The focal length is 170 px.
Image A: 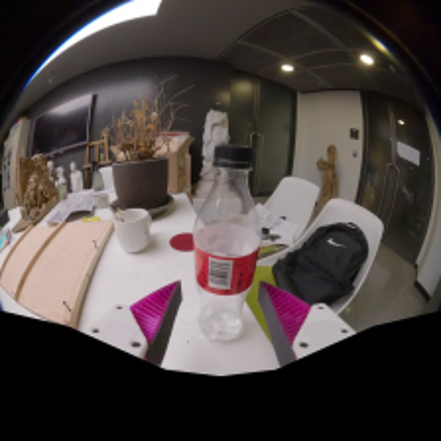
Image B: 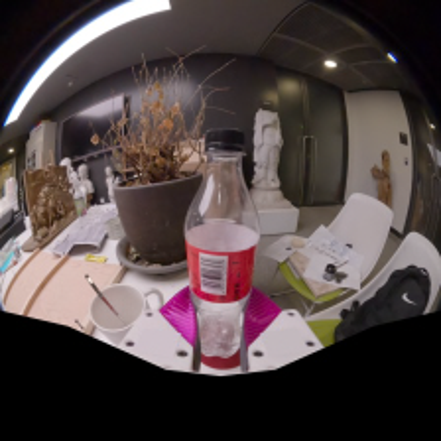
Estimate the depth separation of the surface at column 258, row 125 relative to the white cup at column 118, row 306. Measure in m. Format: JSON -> {"value_m": 1.60}
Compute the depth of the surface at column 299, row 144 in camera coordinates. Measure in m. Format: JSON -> {"value_m": 2.56}
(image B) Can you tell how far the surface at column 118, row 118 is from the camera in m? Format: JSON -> {"value_m": 1.84}
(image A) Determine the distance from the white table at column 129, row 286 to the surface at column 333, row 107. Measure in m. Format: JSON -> {"value_m": 3.94}
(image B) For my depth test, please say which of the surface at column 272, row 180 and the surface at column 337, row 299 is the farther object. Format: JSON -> {"value": "surface at column 272, row 180"}
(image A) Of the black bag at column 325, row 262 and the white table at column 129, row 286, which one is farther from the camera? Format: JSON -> {"value": "black bag"}
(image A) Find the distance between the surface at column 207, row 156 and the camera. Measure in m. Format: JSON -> {"value_m": 2.24}
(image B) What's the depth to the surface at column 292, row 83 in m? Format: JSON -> {"value_m": 2.08}
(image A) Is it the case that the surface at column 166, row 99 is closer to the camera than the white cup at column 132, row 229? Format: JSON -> {"value": false}
